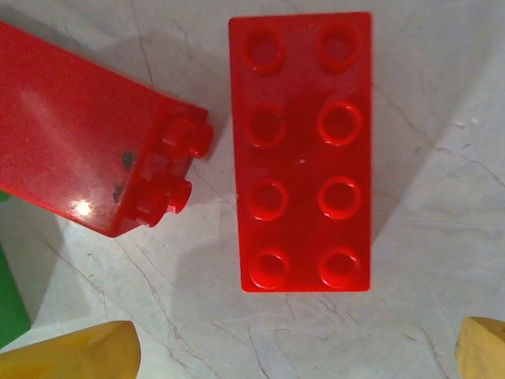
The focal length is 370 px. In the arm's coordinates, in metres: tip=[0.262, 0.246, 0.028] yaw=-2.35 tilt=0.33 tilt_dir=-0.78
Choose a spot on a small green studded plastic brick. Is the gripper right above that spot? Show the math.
Small green studded plastic brick: pixel (14, 322)
Where the gripper would land: (296, 313)
Gap right in the picture ≈ -0.086 m
Gap up in the picture ≈ -0.002 m
Picture right, in the arm's axes = (cos(yaw), sin(yaw)) = (cos(-2.35), sin(-2.35)) = (-0.703, -0.711)
Picture up, in the arm's axes = (-sin(yaw), cos(yaw)) = (0.711, -0.703)
Move = gap right · picture right + gap up · picture up = -0.086 · (-0.703, -0.711) + (-0.002) · (0.711, -0.703) = (0.059, 0.063) m
New position = tip + move = (0.262, 0.246) + (0.059, 0.063) = (0.321, 0.309) m
Length of the move = √(0.059² + 0.063²) = 0.086 m
Lined up (within 0.02 m)? 0.086 ≥ 0.02, so no
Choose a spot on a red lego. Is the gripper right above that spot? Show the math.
Red lego: pixel (300, 67)
Where the gripper would land: (296, 313)
Gap right in the picture ≈ 0.001 m
Gap up in the picture ≈ 0.066 m
Picture right, in the arm's axes = (cos(yaw), sin(yaw)) = (cos(-2.35), sin(-2.35)) = (-0.703, -0.711)
Picture up, in the arm's axes = (-sin(yaw), cos(yaw)) = (0.711, -0.703)
Move = gap right · picture right + gap up · picture up = 0.001 · (-0.703, -0.711) + 0.066 · (0.711, -0.703) = (0.046, -0.047) m
New position = tip + move = (0.262, 0.246) + (0.046, -0.047) = (0.308, 0.199) m
Length of the move = √(0.046² + (-0.047)²) = 0.066 m
Lined up (within 0.02 m)? 0.066 ≥ 0.02, so no
